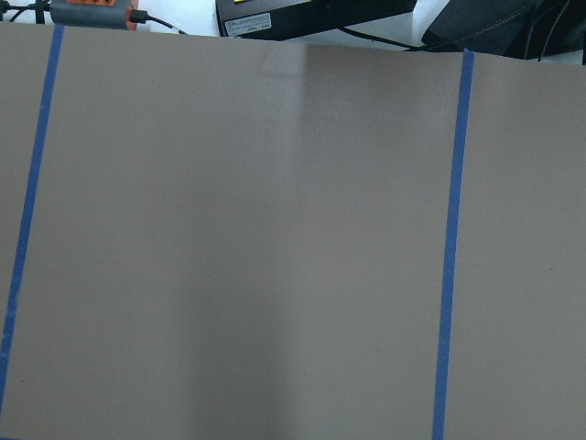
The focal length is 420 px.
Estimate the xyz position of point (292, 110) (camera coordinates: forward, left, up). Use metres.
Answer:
(0.406, 0.002, 0.104)

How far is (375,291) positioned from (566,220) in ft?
0.611

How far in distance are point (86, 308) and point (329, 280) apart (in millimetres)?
227

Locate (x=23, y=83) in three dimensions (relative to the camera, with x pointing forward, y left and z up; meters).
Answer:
(0.418, 0.268, 0.134)

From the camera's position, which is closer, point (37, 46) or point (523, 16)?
point (37, 46)

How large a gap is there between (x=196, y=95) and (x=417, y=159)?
22.1 centimetres

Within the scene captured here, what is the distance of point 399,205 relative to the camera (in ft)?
1.292

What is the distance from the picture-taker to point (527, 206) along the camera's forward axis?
39.0 centimetres

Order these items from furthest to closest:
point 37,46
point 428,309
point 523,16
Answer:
point 523,16
point 37,46
point 428,309

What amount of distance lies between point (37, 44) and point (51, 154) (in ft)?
0.376

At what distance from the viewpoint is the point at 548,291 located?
38.2cm

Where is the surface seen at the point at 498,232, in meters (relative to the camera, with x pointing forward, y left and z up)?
(0.388, -0.187, -0.013)

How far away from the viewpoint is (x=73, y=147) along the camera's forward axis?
0.410 m

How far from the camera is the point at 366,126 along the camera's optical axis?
40.2cm

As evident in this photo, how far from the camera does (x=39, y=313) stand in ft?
1.297

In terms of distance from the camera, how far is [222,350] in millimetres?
387

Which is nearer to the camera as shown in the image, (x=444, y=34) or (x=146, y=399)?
(x=146, y=399)

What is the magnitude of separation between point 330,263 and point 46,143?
0.299 m

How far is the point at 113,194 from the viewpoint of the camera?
0.404 m

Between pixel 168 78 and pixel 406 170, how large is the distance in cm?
24.7

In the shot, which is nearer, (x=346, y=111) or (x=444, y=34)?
(x=346, y=111)

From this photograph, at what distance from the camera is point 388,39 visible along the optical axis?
504 millimetres

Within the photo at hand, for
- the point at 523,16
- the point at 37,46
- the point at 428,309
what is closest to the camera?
the point at 428,309
